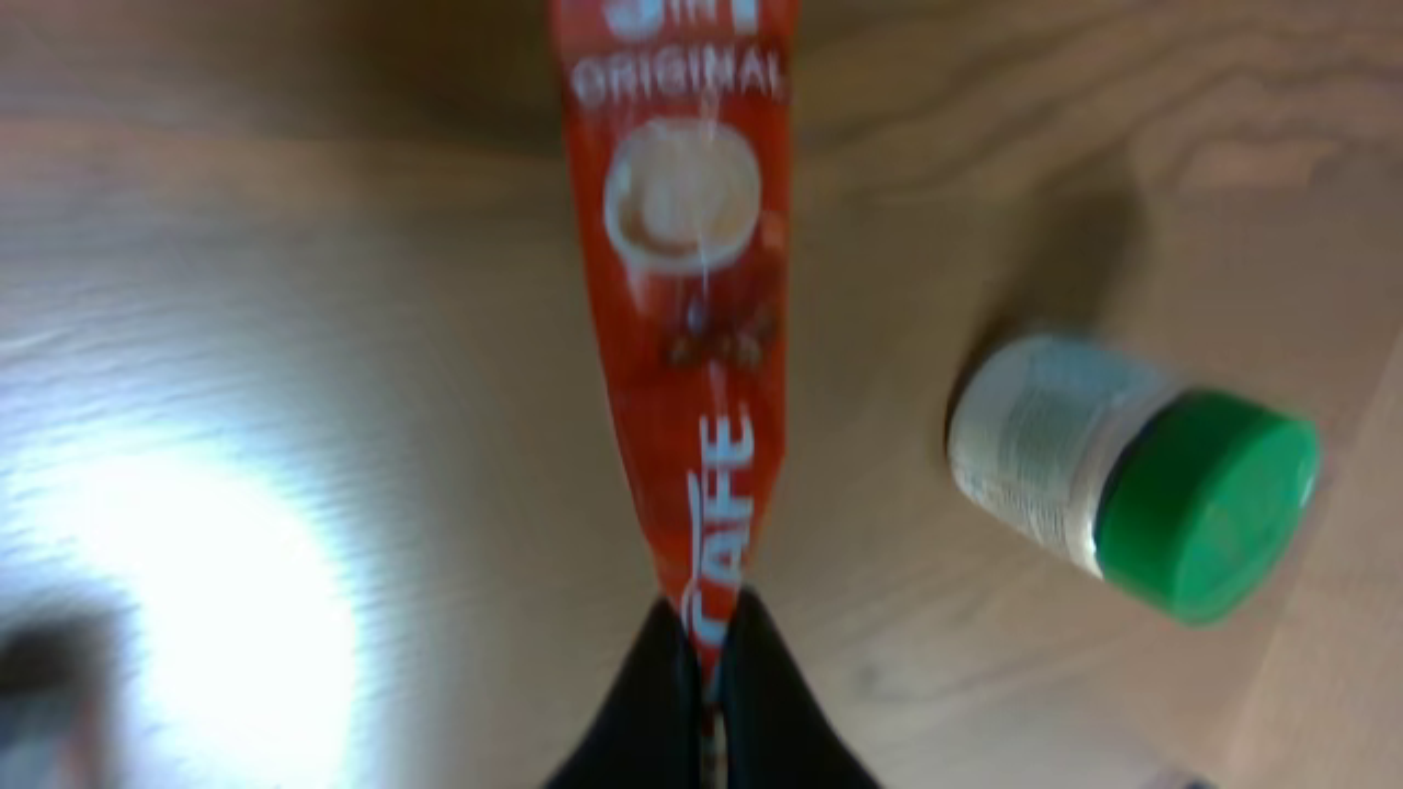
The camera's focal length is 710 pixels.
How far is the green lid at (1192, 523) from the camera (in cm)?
20.3
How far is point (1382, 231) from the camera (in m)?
0.367
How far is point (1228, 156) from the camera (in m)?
0.282
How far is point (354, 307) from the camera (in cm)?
15.4
